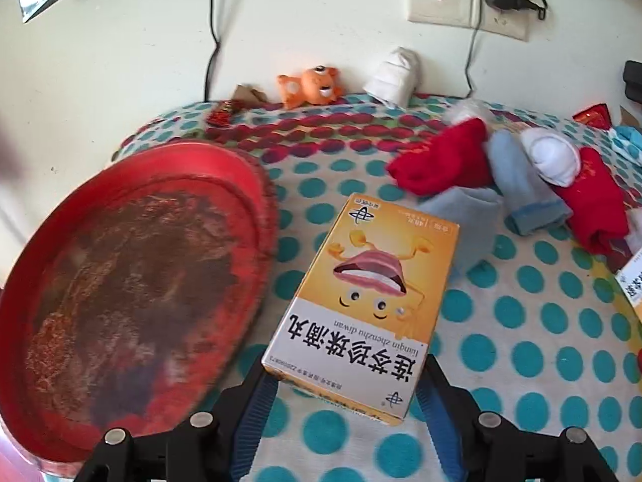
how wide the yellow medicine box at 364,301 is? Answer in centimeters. 5.1 centimeters.
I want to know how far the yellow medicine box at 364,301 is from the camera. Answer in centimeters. 11.0 centimeters.
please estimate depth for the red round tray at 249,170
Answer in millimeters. 230 millimeters.
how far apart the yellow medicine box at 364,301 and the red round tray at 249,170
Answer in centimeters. 17.4 centimeters.
